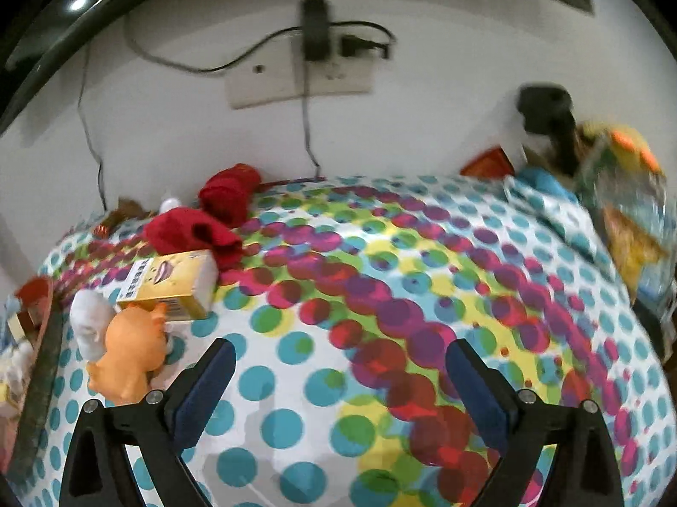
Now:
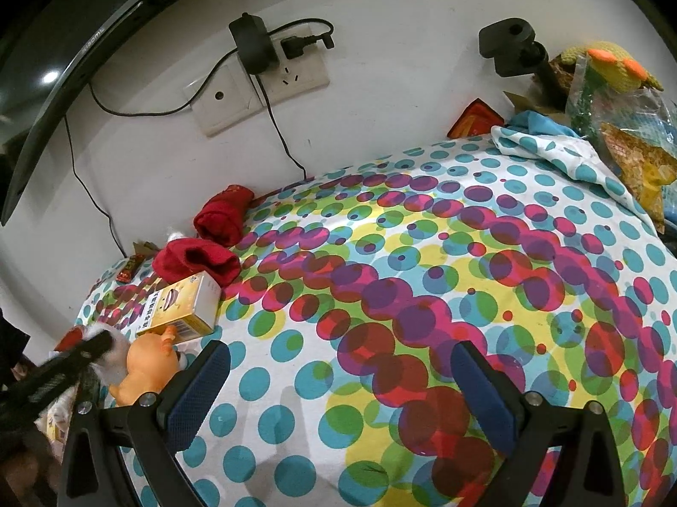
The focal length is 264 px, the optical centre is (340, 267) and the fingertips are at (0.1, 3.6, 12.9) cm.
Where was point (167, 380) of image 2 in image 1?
[161, 368]
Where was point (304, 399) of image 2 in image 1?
[315, 406]
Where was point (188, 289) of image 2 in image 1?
[187, 266]
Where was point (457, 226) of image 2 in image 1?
[465, 262]
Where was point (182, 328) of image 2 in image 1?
[173, 307]
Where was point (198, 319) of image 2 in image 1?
[195, 302]
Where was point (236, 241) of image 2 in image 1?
[239, 224]
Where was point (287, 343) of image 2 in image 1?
[296, 345]
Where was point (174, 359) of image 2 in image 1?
[163, 342]
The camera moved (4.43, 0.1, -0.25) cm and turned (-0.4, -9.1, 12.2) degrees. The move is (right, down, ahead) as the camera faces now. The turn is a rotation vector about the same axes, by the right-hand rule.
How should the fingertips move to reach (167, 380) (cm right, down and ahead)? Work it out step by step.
In image 1: (161, 368)
Lens distortion: too large to triangulate
Estimated depth ~ 14.9 cm
Right of the camera ~ -12.6 cm
Down from the camera ~ 8.3 cm
From the fingertips = (right, down, depth) - fingertips = (-12.6, 8.3, 14.9) - (0.1, 3.6, 12.9) = (-12.7, 4.7, 2.0) cm
Between the fingers? no
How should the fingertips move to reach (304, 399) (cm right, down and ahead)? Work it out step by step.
In image 1: (315, 406)
Lens distortion: large, but it has little effect on this depth
Without the rotation = (315, 406) rotated by (0.4, 9.1, -12.2) degrees = (387, 402)
Shift in x = 387 - 304 = 83 px
Pixels from centre = 387 - 340 = 47 px
Depth = (focal length * move right - pixels from centre * move ahead) / shift = (264 * 4.43 - 47 * (-0.25)) / 83 = (1169.52 - (-11.75)) / 83 = 1181.27 / 83 = 14.2 cm
Right of the camera ~ -2.1 cm
Down from the camera ~ 7.9 cm
From the fingertips = (right, down, depth) - fingertips = (-2.1, 7.9, 14.2) - (0.1, 3.6, 12.9) = (-2.2, 4.3, 1.3) cm
Between the fingers? no
